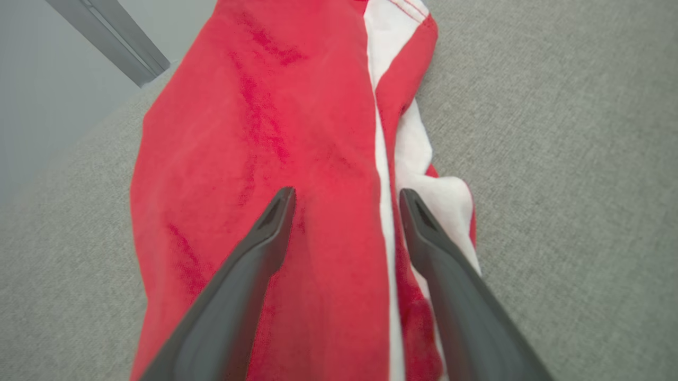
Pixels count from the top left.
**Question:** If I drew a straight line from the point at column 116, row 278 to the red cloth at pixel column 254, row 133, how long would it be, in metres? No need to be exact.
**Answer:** approx. 0.12 m

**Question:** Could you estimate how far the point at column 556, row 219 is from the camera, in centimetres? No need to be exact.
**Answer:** approx. 12 cm

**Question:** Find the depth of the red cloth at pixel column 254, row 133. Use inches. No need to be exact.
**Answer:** approx. 5 in

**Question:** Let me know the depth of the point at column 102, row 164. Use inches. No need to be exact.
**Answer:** approx. 8 in

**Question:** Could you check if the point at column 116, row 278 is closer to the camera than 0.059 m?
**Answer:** no

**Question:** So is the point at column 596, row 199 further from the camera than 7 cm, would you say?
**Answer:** yes

